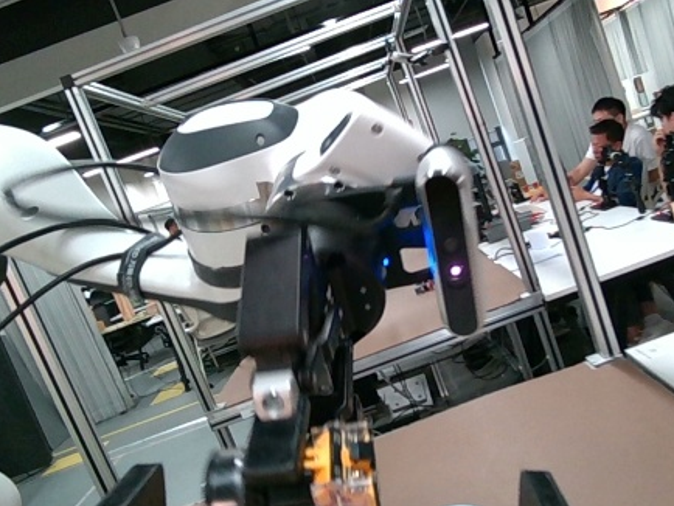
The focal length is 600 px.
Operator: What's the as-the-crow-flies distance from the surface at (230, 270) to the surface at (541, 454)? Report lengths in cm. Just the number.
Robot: 86.6
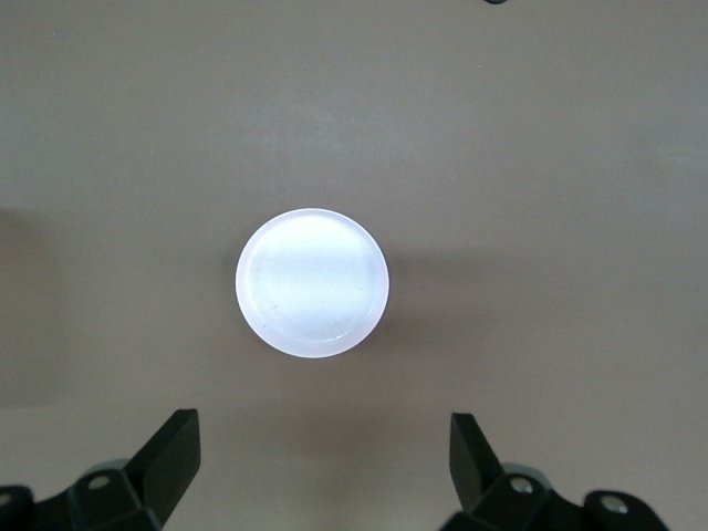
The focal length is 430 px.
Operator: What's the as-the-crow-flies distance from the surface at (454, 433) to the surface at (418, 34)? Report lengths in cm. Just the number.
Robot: 48.2
